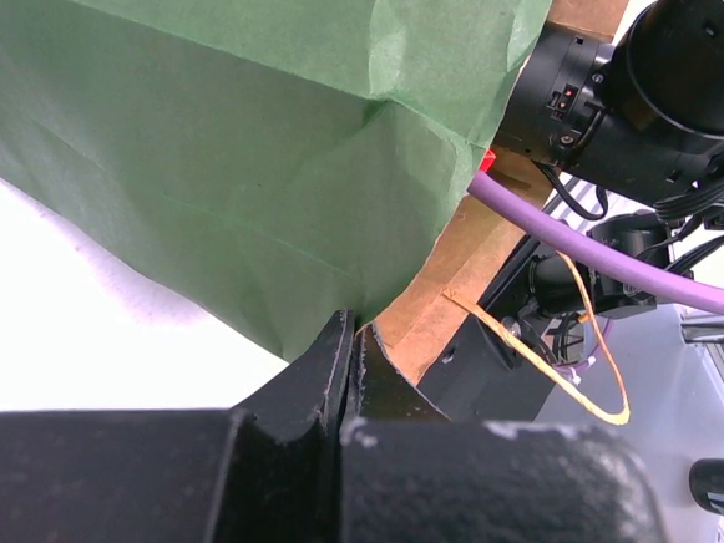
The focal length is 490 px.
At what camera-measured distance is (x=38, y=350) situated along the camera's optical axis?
26.1 centimetres

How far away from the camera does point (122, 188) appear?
190 millimetres

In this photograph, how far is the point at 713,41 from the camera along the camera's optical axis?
139mm

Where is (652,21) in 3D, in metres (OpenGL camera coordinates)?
(0.096, 0.082, -0.157)

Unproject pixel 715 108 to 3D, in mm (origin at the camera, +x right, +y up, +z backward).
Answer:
(116, 53, -156)

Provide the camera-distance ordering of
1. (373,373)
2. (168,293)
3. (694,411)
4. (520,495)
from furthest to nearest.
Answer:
(694,411) → (168,293) → (373,373) → (520,495)

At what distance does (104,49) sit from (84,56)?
0.013m

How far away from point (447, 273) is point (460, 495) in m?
0.188

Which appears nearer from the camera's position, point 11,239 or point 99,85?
point 99,85

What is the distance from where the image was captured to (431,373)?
418 millimetres

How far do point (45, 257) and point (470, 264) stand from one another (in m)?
0.229

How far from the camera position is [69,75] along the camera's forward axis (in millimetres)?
168

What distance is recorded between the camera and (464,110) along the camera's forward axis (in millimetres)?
103

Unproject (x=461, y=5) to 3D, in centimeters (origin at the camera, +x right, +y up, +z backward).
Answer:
(2.2, 5.8, -10.5)

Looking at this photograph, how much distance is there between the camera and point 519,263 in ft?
1.630

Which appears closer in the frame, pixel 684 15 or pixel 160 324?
pixel 684 15

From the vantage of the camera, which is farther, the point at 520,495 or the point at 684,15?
the point at 684,15

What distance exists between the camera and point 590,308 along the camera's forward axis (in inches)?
17.58

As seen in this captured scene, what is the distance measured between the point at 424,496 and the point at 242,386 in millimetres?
307

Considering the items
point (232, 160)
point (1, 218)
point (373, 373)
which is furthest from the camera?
point (1, 218)

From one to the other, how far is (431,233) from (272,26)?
0.205 feet

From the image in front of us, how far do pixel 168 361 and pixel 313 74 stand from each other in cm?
23.6

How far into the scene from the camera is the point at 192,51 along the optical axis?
129 millimetres
